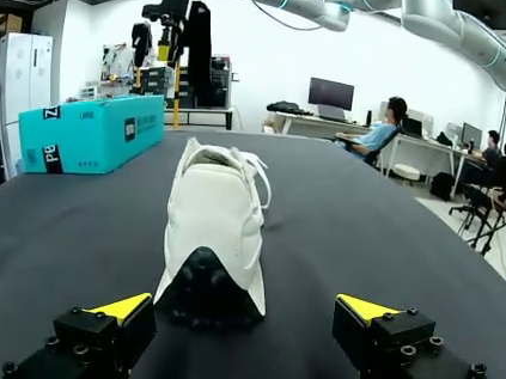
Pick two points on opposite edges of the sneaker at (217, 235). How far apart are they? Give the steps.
True size ≈ 6.5 cm
Edge pixels: (167, 228), (261, 242)
Apparent size = √((261 − 167)² + (242 − 228)²) = 95 px
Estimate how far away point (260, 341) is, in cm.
16.9
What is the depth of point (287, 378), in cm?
13.9
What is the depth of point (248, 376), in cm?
14.0
